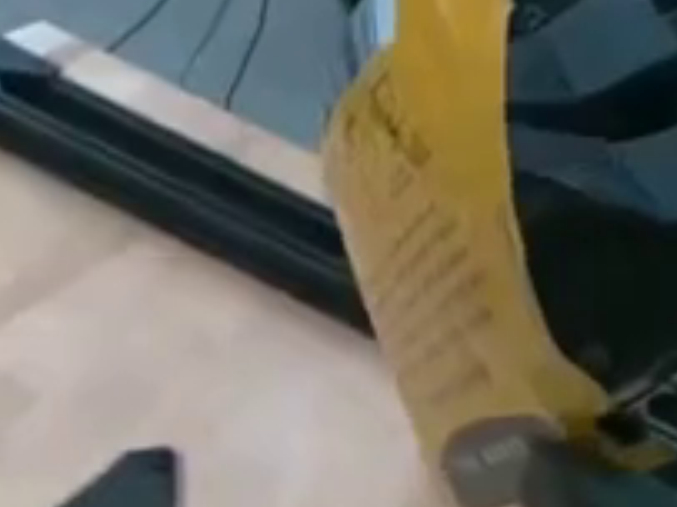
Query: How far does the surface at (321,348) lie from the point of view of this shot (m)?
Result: About 0.499 metres from the camera.
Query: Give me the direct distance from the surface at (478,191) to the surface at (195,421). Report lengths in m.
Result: Around 0.303 metres.
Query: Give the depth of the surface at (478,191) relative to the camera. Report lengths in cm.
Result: Close to 13.1 centimetres.
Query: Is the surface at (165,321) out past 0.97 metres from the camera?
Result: Nope
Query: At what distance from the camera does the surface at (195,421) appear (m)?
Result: Depth: 0.416 metres.
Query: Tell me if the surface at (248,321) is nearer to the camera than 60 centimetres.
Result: Yep
